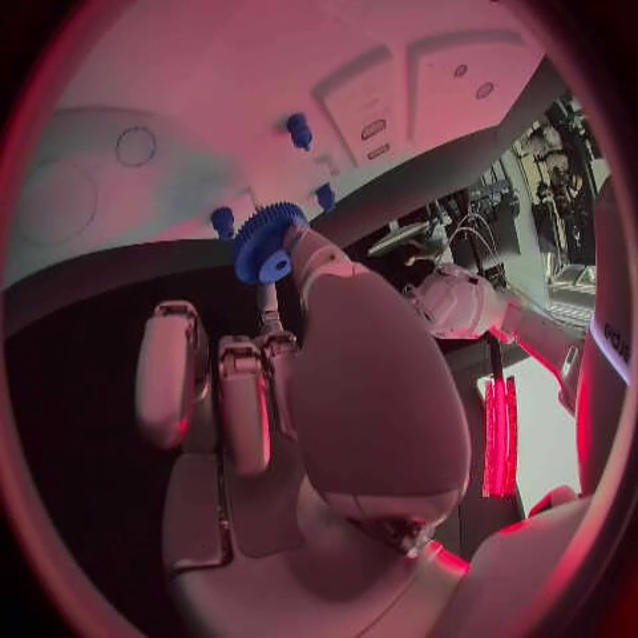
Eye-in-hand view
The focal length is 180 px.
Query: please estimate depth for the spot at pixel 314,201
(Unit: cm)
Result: approximately 22.7 centimeters
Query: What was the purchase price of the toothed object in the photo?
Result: The photo cannot show that.
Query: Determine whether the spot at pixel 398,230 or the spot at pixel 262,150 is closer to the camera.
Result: the spot at pixel 262,150
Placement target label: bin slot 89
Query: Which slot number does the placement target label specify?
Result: Slot 89.
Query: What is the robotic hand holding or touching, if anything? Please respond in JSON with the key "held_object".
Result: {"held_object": "blue gear"}
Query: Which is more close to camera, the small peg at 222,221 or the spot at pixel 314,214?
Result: the small peg at 222,221
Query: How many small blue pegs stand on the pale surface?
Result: Three pegs.
